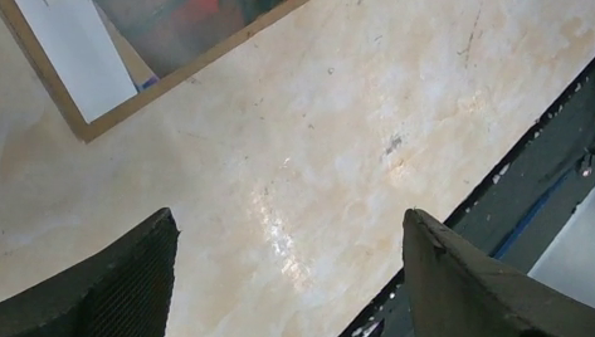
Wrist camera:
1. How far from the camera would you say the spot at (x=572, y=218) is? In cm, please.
44.3 cm.
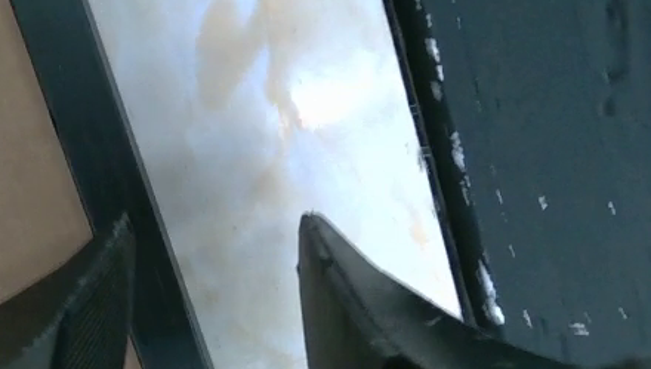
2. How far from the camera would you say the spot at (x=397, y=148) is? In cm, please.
17.7 cm.
